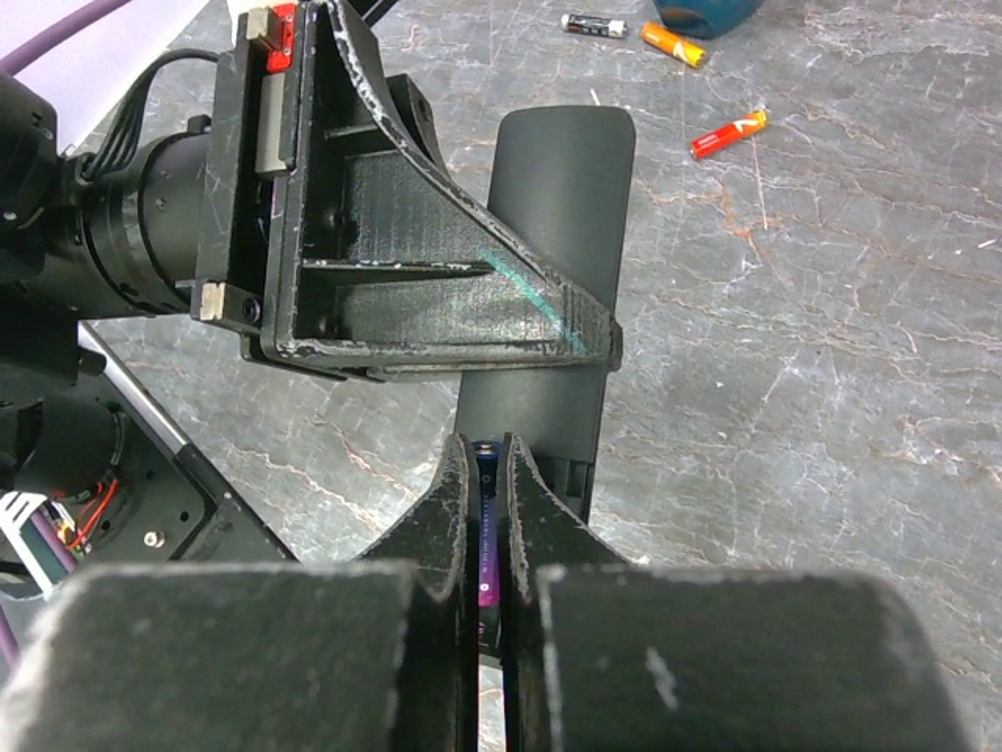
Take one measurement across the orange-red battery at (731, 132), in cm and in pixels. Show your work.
Physical size ≈ 4.5 cm
Endpoints: (691, 152), (765, 116)
Size in pixels = √((765 - 691)² + (152 - 116)²) = 82 px
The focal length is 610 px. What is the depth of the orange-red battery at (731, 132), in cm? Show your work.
Distance = focal length · physical size / size in pixels = 610 · 4.5 / 82 = 33.5 cm
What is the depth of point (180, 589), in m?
0.034
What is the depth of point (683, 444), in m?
0.310
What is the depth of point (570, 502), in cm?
15.3
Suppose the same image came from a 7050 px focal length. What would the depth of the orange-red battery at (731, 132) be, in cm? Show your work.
Distance = focal length · physical size / size in pixels = 7050 · 4.5 / 82 = 386.9 cm
